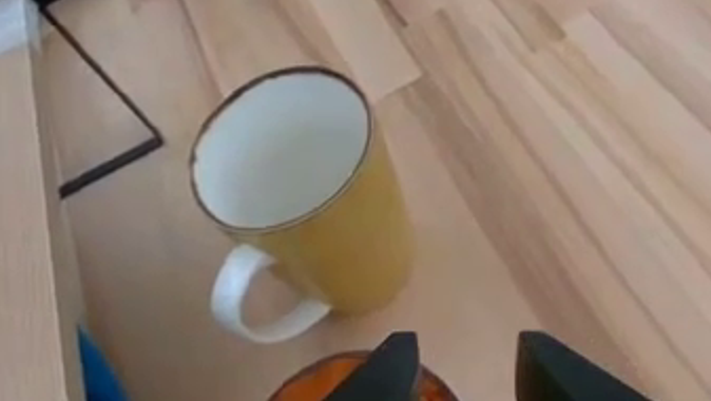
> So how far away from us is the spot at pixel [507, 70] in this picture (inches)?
18.2
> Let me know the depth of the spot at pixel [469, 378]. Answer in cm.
35.6
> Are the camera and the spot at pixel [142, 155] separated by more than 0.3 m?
yep
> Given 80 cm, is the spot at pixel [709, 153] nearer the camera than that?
yep
